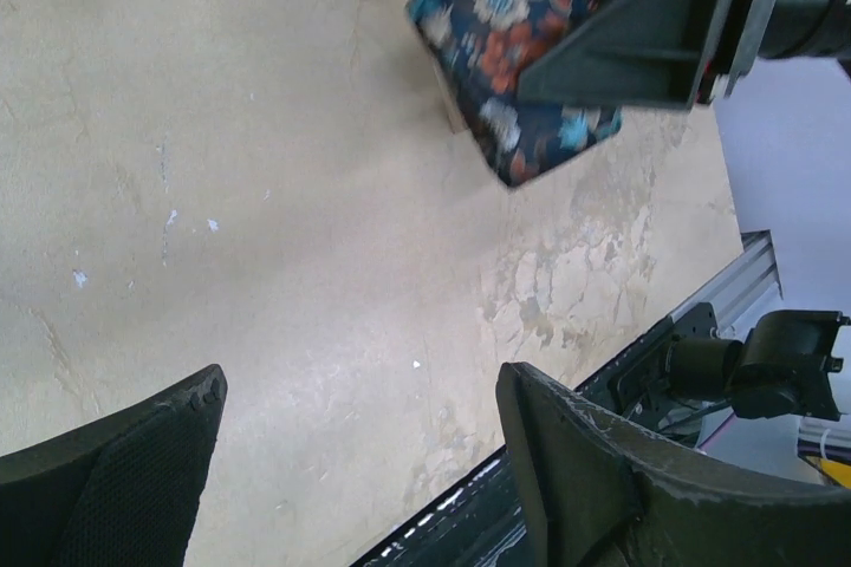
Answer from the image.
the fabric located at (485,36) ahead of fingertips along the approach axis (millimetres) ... 163
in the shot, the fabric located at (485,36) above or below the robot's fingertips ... above
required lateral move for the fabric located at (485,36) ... right
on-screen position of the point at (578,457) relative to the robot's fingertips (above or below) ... below
